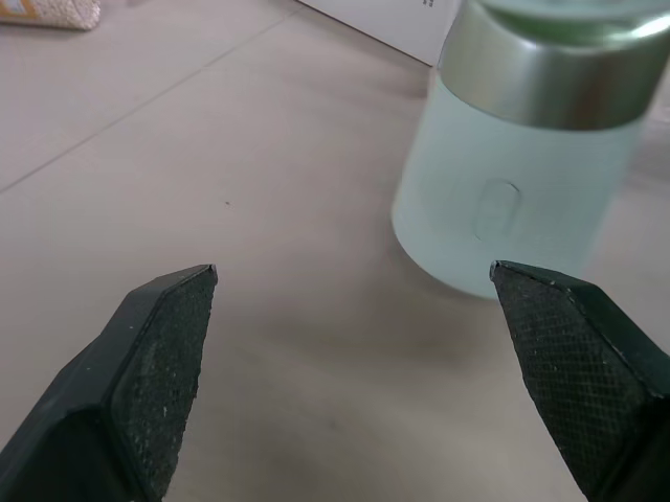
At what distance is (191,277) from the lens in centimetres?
8.6

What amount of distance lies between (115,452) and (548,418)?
0.247 feet

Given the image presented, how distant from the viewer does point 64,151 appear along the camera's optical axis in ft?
0.824

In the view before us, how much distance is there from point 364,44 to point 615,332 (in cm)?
39.0

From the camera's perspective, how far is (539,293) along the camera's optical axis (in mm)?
81

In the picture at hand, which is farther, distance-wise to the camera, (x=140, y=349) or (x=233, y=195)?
(x=233, y=195)

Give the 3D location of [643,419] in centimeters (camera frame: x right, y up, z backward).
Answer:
(4.3, -2.4, -5.7)

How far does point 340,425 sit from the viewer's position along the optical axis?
0.133 m

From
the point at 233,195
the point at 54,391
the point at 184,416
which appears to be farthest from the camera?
the point at 233,195

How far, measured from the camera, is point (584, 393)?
6.8cm

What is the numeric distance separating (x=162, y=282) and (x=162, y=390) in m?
0.022

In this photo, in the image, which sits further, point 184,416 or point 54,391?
point 184,416

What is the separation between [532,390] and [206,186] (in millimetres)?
202

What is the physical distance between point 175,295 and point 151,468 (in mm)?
29

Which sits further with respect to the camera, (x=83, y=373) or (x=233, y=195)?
(x=233, y=195)

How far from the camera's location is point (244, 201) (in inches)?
9.05

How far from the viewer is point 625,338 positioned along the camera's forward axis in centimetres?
6.3

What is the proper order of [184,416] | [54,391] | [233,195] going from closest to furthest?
[54,391] < [184,416] < [233,195]

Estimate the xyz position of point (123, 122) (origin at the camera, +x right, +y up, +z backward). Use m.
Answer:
(-0.144, 0.084, -0.275)

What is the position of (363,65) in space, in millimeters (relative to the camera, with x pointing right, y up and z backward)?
(25, 161, -363)

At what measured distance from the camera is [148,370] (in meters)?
0.064

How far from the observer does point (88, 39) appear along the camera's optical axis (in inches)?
13.90

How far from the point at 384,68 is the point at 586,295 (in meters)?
0.334
